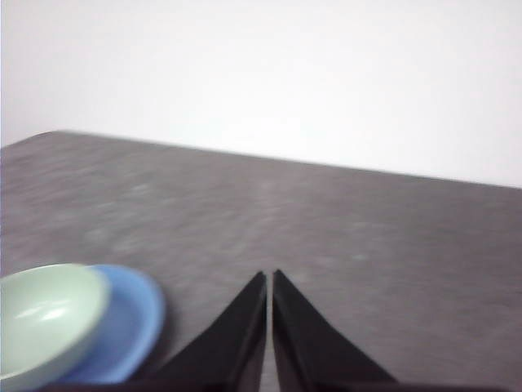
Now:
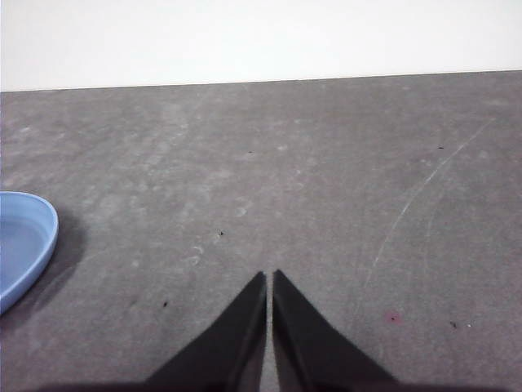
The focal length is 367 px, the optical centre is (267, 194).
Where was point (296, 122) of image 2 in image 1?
[380, 226]
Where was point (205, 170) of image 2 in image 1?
[289, 269]
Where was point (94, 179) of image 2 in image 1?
[193, 257]
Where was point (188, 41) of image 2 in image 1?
[288, 123]
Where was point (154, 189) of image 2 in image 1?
[243, 281]
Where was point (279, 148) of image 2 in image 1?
[360, 256]
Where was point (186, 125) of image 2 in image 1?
[276, 209]
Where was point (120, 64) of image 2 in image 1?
[225, 134]
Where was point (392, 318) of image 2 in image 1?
out of view
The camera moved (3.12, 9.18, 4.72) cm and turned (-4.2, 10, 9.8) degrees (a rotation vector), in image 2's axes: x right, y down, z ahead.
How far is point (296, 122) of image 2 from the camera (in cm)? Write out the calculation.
Same point in image 1: (380, 226)
Lens distortion: small
Without the rotation = (380, 226) rotated by (4.2, -10, -9.8) degrees = (314, 185)
Parallax in y = 185 - 122 = 63 px
Pixels from centre = 185 - 194 = -9 px
Depth = (focal length * move down - pixels from centre * move ahead) / parallax = (367 * 9.18 - (-9) * 4.72) / 63 = (3369.06 - (-42.48)) / 63 = 3411.54 / 63 = 54.2 cm
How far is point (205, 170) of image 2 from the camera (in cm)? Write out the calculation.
Same point in image 1: (289, 269)
Lens distortion: small
Without the rotation = (289, 269) rotated by (4.2, -10, -9.8) degrees = (235, 242)
Parallax in y = 242 - 170 = 72 px
Pixels from centre = 242 - 194 = 48 px
Depth = (focal length * move down - pixels from centre * move ahead) / parallax = (367 * 9.18 - 48 * 4.72) / 72 = (3369.06 - 226.56) / 72 = 3142.5 / 72 = 43.6 cm
